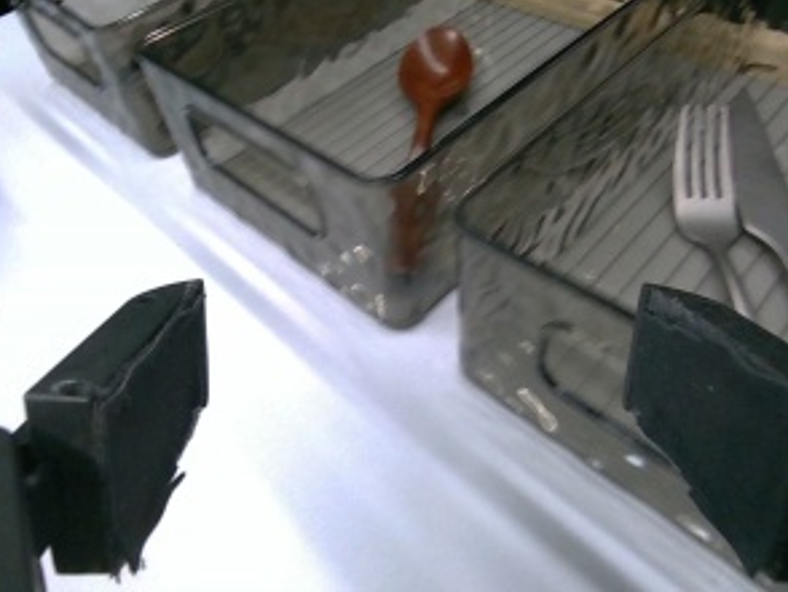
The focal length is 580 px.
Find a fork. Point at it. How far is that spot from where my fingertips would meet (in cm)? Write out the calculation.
Where the fingertips would meet: pixel (404, 315), depth ≈ 11.2 cm
Fork: pixel (708, 223), depth ≈ 23.8 cm
Ahead = object depth - fingertip depth = 23.8 - 11.2 = 12.6 cm
Right of the fingertips ≈ 13.6 cm
Down from the fingertips ≈ -2.8 cm
Distance = sqrt(ahead^2 + right^2 + down^2) = sqrt(12.6^2 + 13.6^2 + (-2.8)^2) = 18.7 cm
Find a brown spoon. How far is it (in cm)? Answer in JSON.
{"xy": [435, 65], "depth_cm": 31.5}
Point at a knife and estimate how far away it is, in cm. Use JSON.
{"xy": [767, 210], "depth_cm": 23.8}
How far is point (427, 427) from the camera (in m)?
0.197
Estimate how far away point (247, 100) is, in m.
0.313
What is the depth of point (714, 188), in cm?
24.4
